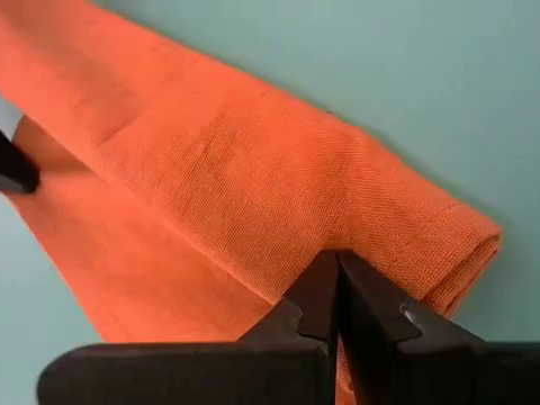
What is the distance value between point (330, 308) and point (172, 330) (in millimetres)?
84

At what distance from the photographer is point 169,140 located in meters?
0.124

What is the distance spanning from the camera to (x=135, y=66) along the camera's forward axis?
0.440 ft

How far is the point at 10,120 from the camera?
181mm

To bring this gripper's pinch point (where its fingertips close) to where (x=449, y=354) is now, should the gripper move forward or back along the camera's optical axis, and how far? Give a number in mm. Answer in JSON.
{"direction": "back", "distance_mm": 69}

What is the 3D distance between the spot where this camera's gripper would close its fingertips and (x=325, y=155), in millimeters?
34

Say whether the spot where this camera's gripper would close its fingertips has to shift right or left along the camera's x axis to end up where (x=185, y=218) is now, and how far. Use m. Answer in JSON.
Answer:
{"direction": "left", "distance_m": 0.047}

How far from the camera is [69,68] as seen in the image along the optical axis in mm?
145

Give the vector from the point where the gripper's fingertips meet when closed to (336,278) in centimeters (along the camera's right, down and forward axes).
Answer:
(-0.4, -0.2, -2.2)

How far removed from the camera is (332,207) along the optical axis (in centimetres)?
10.4

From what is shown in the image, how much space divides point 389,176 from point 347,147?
0.048 feet

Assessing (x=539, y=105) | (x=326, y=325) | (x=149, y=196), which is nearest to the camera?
(x=326, y=325)

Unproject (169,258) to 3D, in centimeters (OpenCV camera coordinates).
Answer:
(-3.6, 2.0, 13.3)

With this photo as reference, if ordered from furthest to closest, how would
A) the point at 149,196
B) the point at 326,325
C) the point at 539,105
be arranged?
the point at 149,196 → the point at 539,105 → the point at 326,325

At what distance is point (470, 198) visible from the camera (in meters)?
0.099

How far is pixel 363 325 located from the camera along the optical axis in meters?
0.074

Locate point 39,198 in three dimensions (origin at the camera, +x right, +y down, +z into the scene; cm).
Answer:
(-9.6, -0.2, 16.1)

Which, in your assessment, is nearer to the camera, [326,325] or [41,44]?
[326,325]

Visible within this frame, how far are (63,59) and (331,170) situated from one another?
11.5cm

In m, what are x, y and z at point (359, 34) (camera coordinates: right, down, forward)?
(0.028, -0.052, 0.111)

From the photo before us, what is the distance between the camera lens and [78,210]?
0.151 m

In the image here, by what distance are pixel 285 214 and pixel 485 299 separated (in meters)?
0.064

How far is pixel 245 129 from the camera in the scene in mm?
115

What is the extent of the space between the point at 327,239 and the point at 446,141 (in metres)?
0.044

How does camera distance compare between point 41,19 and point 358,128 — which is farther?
point 41,19

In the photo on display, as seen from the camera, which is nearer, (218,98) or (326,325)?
(326,325)

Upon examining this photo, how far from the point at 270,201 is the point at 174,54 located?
0.208 ft
